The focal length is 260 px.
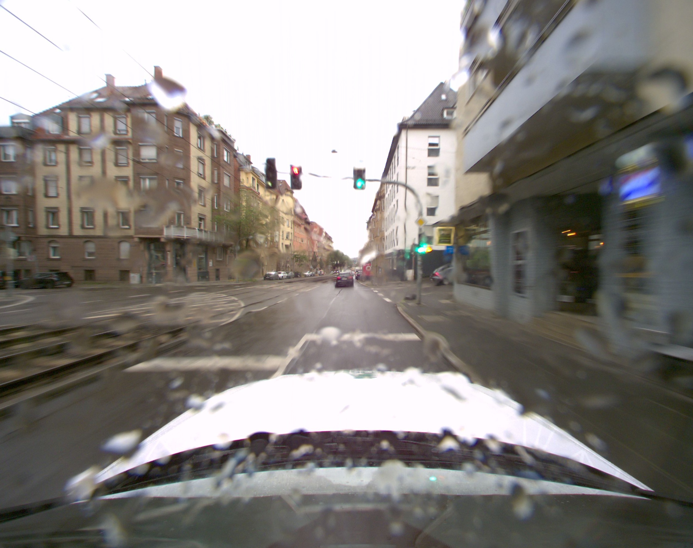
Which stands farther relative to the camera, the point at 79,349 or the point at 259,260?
the point at 259,260

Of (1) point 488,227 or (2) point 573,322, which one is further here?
(1) point 488,227

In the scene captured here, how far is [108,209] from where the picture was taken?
2730 centimetres

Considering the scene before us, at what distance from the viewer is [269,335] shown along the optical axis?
6.35 meters

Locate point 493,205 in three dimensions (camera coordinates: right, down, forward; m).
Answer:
(4.10, -1.90, 7.46)

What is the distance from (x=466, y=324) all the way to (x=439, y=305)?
3.88 metres

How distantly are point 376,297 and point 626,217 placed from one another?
10902mm

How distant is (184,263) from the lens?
93.8 ft

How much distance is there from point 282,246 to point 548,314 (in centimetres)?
6276

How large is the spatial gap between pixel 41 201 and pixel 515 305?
43.3 meters

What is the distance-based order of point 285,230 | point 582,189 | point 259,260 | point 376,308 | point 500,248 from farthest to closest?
point 285,230
point 259,260
point 376,308
point 500,248
point 582,189

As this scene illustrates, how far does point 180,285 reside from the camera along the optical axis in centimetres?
2593

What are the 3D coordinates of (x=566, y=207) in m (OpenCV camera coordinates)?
(5.21, -1.55, 6.27)

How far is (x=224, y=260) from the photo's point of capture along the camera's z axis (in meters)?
36.1

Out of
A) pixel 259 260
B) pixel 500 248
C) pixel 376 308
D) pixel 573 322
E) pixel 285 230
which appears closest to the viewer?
pixel 573 322

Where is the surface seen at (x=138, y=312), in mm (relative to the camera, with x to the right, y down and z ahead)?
(-7805, 1445, 9530)

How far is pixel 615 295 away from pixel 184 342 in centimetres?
856

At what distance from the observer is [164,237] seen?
26.3m

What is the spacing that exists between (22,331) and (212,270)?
27.5 m

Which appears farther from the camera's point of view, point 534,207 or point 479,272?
point 479,272

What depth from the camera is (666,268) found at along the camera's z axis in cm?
338

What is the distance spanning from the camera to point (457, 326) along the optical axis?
21.8ft

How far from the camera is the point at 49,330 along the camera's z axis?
23.6 feet
